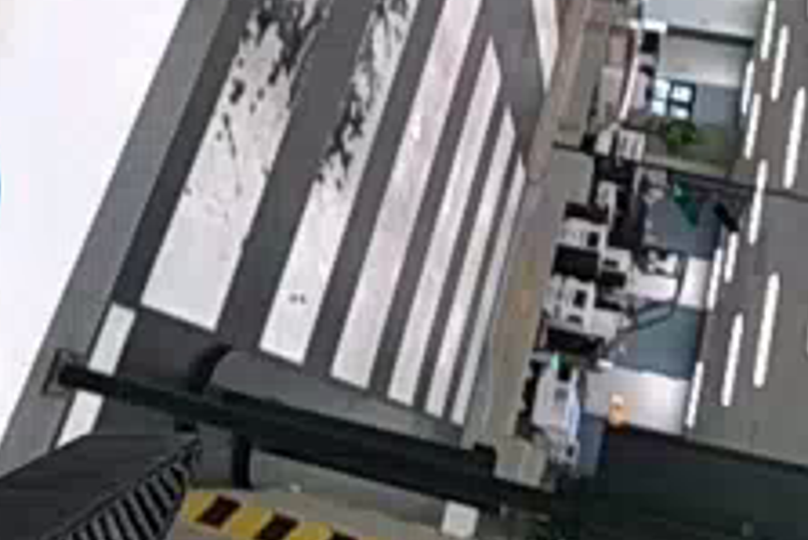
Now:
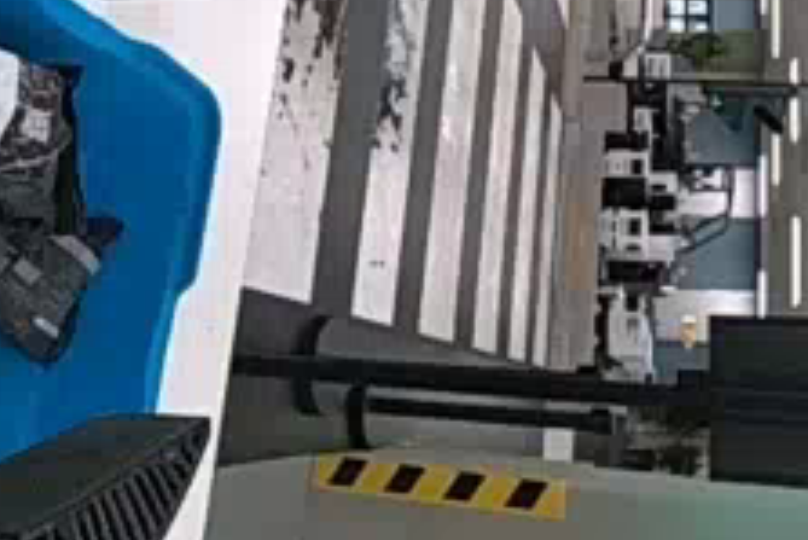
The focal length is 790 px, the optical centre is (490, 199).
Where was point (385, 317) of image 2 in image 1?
[297, 354]
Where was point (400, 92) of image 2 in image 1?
[356, 130]
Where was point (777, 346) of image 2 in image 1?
[663, 468]
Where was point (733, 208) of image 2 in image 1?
[681, 296]
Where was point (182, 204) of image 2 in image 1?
out of view
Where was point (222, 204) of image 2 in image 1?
[30, 262]
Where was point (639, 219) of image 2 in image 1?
[586, 291]
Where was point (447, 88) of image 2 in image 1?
[407, 134]
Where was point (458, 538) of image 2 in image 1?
out of view
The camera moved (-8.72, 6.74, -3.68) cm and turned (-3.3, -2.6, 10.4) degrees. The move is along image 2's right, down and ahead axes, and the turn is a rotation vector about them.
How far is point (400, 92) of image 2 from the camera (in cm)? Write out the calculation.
Same point in image 1: (356, 130)
Lens distortion: small
Corrected for the turn = (356, 130) rotated by (3.3, 2.6, -10.4) degrees = (377, 107)
Parallax in x = 377 − 400 = -23 px
Pixels from centre = 377 − 490 = -113 px
Depth = (focal length × move right − pixels from centre × move ahead) / parallax = (790 × (-8.72) − (-113) × (-3.68)) / (-23) = (-6888.8 − 415.84) / (-23) = -7304.64 / (-23) = 317.6 cm
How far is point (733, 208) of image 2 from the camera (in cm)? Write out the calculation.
Same point in image 1: (681, 296)
Lens distortion: small
Corrected for the turn = (681, 296) rotated by (3.3, 2.6, -10.4) degrees = (729, 212)
Parallax in x = 729 − 733 = -4 px, too small to triangulate
Depth by eye ≈ 1045.2 cm
